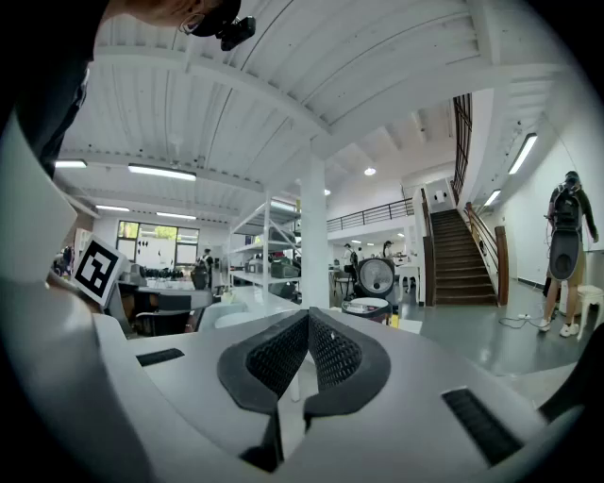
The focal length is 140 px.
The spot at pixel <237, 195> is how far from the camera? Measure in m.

3.484 m

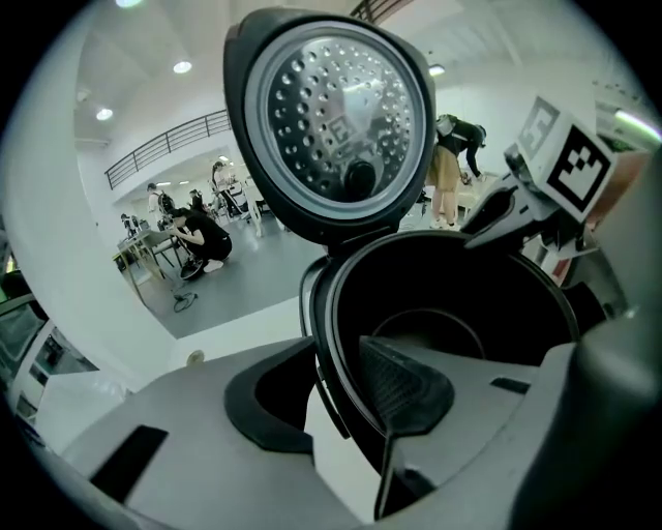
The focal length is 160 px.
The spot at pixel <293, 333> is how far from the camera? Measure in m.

0.319 m

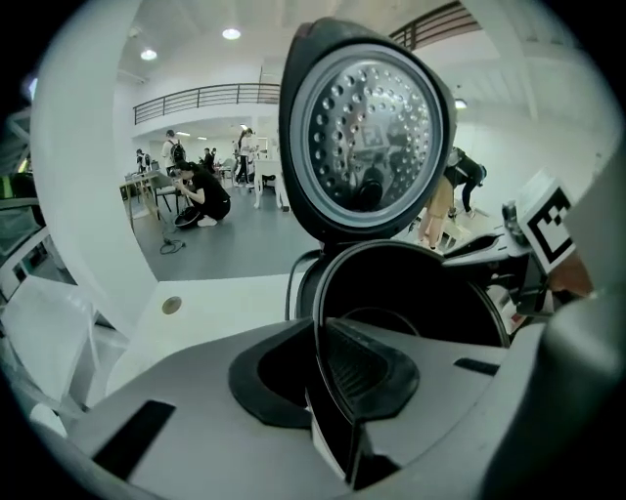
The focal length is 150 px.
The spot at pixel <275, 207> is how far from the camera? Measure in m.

2.423 m

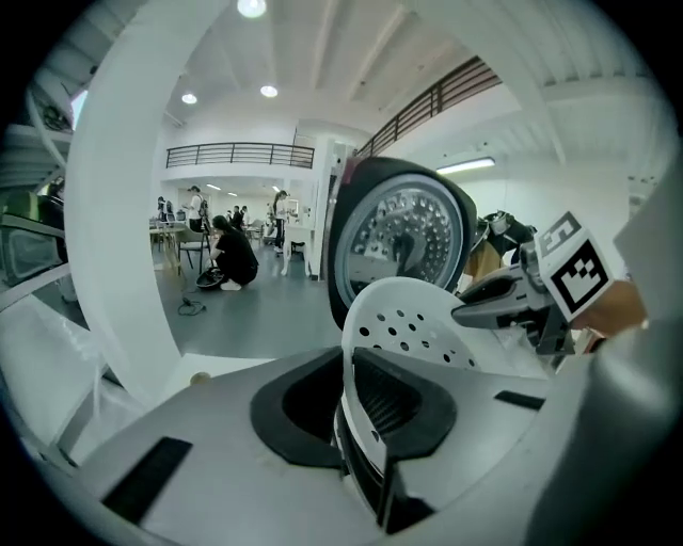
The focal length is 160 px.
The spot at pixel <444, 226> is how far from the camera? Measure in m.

0.223 m

